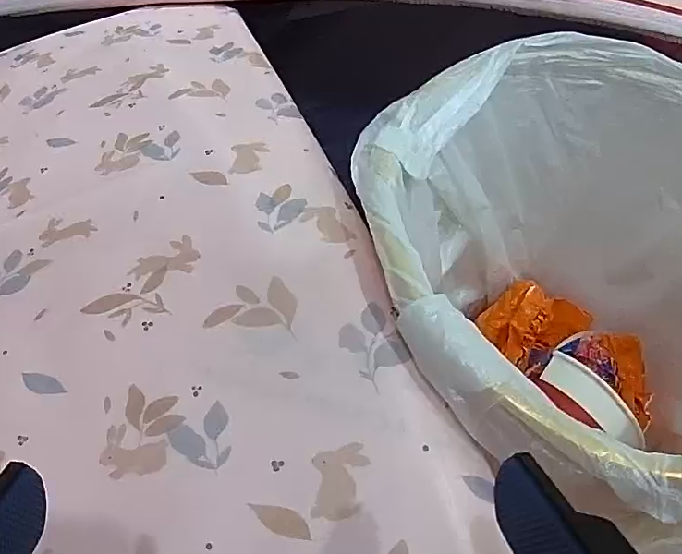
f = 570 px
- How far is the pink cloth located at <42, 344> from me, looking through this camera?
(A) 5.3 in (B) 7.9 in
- B
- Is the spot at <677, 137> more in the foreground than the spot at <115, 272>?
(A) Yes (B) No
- B
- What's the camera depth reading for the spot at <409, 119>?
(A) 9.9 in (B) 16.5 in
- A
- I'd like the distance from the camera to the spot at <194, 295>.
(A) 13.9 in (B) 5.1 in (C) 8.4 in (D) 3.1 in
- C
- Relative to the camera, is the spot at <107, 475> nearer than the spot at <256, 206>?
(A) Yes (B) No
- A
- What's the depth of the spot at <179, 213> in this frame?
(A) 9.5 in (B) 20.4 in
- A
